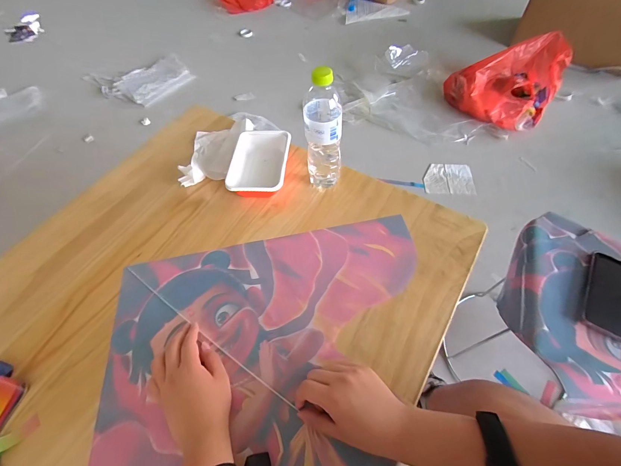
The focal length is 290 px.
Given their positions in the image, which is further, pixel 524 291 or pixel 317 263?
pixel 524 291

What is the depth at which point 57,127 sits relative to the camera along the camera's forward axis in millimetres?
1650

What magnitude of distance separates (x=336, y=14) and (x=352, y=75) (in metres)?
0.653

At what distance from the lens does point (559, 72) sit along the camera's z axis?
133.9cm

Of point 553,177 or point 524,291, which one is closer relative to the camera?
point 524,291

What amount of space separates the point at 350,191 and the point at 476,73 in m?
1.320

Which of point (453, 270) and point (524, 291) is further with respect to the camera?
point (524, 291)

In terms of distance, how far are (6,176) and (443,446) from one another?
81.71 inches

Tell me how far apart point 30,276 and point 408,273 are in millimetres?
666

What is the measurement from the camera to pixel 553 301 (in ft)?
1.820

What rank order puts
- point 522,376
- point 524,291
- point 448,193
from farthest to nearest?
point 448,193, point 522,376, point 524,291

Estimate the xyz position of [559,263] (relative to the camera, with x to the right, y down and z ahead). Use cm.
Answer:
(50.3, 6.2, 59.4)

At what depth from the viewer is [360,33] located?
1859mm

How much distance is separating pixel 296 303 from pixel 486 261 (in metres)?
0.882

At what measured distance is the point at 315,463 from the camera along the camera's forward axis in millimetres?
378

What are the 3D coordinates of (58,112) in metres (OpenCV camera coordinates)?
(-1.508, -0.721, 1.753)

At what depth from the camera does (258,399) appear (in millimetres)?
416

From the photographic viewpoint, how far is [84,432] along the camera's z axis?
40.5 centimetres

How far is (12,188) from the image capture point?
1.428 m

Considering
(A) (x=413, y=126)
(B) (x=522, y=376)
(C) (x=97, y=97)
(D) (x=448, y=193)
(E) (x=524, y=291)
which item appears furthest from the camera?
(C) (x=97, y=97)

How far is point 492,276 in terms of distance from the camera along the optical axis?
983 millimetres

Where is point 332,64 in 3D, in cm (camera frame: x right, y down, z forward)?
(14.0, -106.4, 185.4)

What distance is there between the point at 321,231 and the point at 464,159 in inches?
41.78
